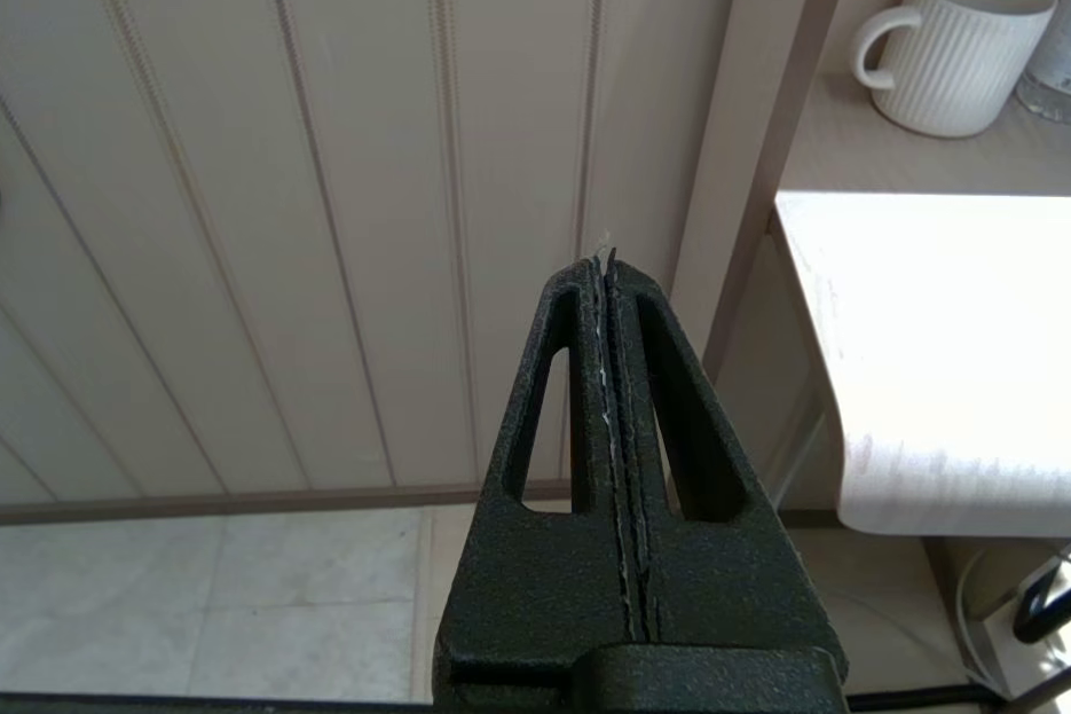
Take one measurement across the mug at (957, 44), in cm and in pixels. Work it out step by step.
Actual size ≈ 10.0 cm
Endpoints: (890, 8), (1018, 77)
Size in pixels = √((1018 - 890)² + (77 - 8)²) = 145 px
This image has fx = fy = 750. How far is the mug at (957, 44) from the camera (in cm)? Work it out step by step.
Depth = focal length × actual size / size in pixels = 750 × 10.0 / 145 = 51.7 cm
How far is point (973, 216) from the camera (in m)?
0.486
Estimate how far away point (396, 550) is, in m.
1.073
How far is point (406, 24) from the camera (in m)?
0.596
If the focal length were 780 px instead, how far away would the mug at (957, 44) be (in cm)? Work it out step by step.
Depth = focal length × actual size / size in pixels = 780 × 10.0 / 145 = 53.8 cm
